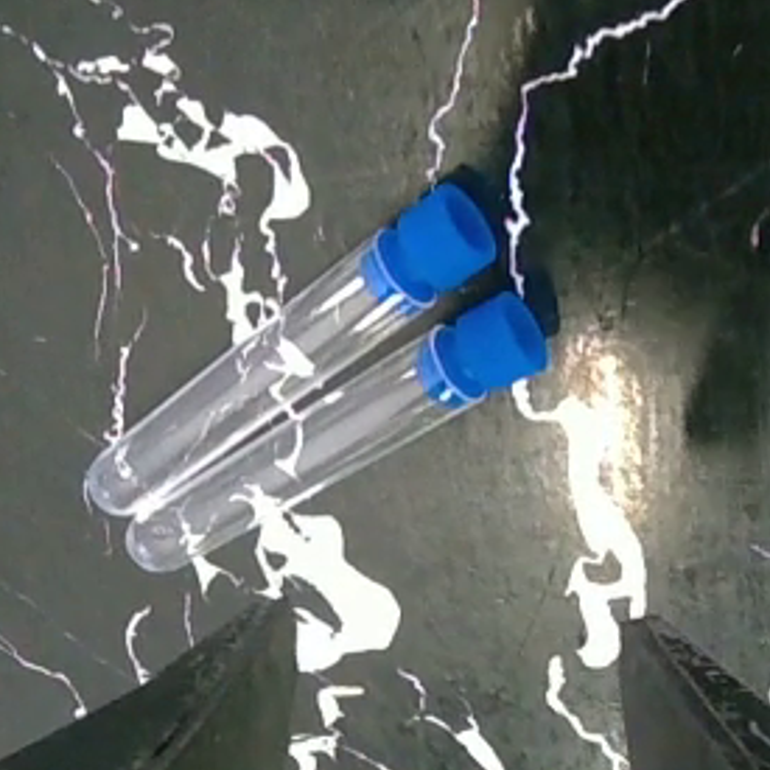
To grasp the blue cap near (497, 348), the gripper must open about 1.1 centimetres.
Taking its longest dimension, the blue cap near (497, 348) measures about 1.9 centimetres.
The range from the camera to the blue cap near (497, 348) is 15.6 centimetres.
